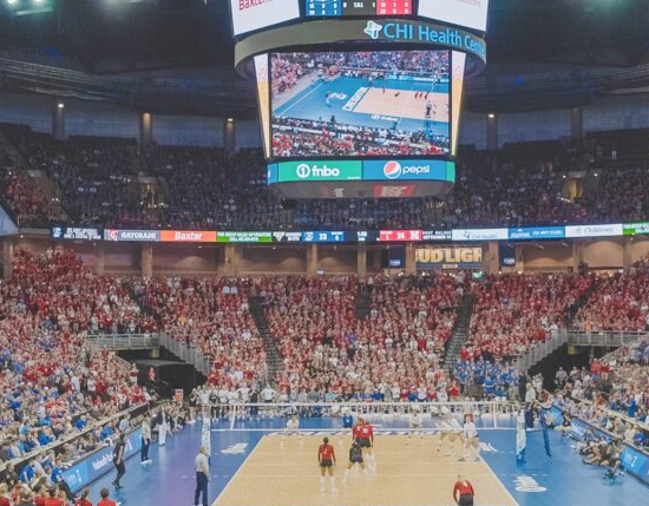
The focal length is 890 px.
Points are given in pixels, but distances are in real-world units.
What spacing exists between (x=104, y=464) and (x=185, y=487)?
397 cm

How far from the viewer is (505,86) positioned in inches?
2201

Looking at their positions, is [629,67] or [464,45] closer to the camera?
[464,45]

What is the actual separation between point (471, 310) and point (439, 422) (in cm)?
1376

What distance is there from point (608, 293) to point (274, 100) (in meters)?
25.8

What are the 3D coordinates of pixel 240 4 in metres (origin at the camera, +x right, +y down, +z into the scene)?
(-2.26, -6.72, 24.45)

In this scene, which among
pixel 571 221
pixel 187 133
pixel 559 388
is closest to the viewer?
pixel 559 388

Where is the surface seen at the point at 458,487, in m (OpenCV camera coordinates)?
(2.75, 4.81, 17.86)

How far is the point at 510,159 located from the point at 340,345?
18565 millimetres

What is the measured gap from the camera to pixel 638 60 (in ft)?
165

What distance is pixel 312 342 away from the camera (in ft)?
144

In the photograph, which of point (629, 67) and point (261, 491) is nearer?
point (261, 491)

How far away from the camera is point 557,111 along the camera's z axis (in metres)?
56.7

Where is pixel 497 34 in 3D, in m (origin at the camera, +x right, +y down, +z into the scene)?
(9.17, -11.50, 47.14)

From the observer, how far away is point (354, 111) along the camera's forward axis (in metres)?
24.3

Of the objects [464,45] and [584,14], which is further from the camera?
[584,14]

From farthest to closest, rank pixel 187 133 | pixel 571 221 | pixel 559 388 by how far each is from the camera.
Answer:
pixel 187 133 → pixel 571 221 → pixel 559 388

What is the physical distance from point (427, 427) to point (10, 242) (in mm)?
25101

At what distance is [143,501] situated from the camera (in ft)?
71.7

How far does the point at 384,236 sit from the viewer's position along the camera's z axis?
162 ft

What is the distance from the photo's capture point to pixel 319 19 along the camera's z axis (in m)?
23.1

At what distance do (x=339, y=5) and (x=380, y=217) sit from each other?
94.1 ft

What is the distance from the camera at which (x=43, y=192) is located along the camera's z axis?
4923 cm
